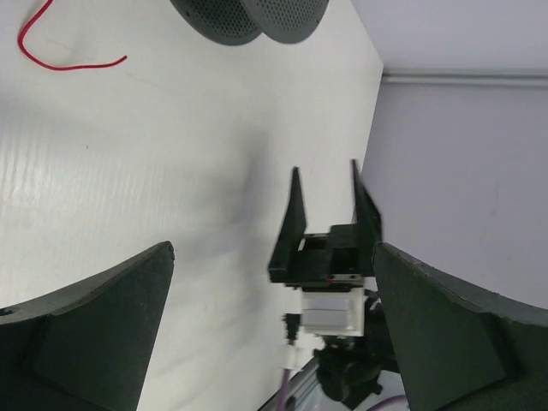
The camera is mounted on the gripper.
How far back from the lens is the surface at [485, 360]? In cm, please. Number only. 7.0
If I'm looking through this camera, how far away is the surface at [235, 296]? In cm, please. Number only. 42.4
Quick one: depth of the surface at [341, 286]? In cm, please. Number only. 31.0
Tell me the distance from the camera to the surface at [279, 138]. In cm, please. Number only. 43.9
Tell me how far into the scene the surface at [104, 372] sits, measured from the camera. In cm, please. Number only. 9.0
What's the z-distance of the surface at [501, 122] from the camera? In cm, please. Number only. 72.1
